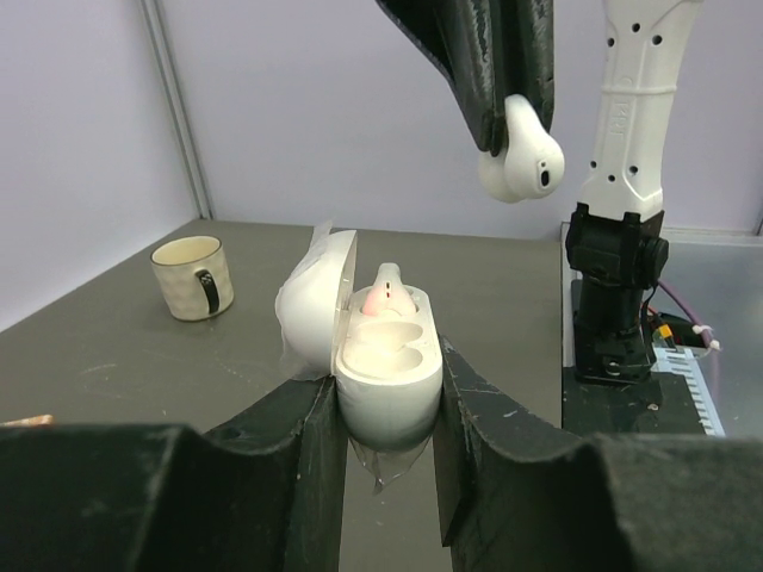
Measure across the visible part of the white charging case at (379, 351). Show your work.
True size ~ 5.1 cm
Opposite edges: (309, 251), (432, 426)
Apparent size = sqrt((432 - 309)**2 + (426 - 251)**2) = 214 px
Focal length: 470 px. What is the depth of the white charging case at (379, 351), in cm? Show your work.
Distance = focal length * true size / apparent size = 470 * 5.1 / 214 = 11.2 cm
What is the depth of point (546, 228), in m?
0.808
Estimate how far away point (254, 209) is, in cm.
97.1
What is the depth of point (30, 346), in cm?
58.3
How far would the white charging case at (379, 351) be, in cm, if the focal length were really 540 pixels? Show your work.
Distance = focal length * true size / apparent size = 540 * 5.1 / 214 = 12.9 cm
